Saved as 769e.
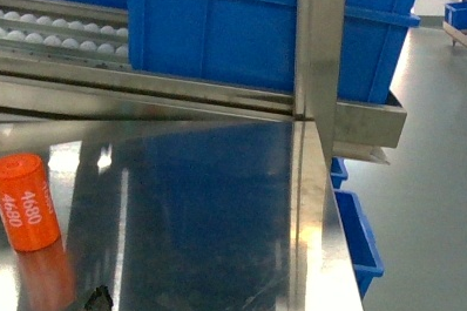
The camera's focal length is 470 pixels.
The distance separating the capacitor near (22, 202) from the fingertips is 38.6 cm.
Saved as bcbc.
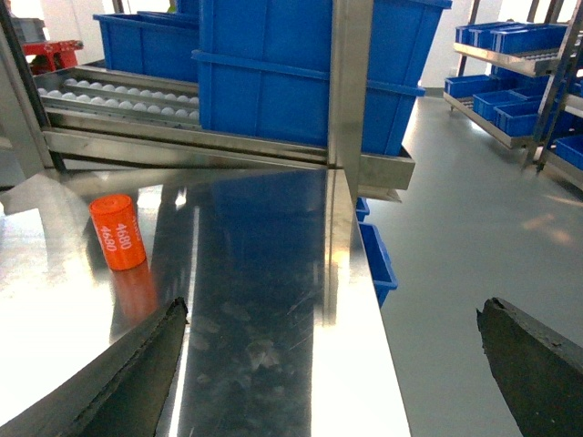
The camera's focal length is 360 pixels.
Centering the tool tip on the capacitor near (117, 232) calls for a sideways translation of 22.3 cm left.
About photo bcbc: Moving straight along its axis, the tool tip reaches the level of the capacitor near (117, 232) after 28.0 cm.
